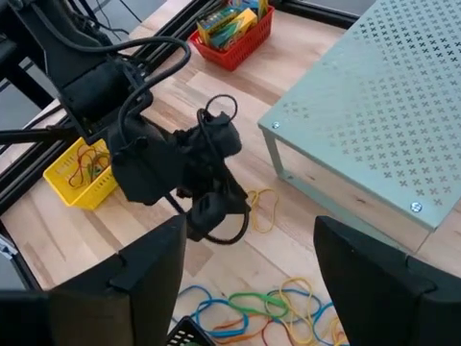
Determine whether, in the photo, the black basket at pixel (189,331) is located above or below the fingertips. below
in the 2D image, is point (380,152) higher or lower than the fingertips higher
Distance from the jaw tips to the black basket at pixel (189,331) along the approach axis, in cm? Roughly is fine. 19 cm
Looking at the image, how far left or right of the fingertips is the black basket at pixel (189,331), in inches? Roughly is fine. left 2 in
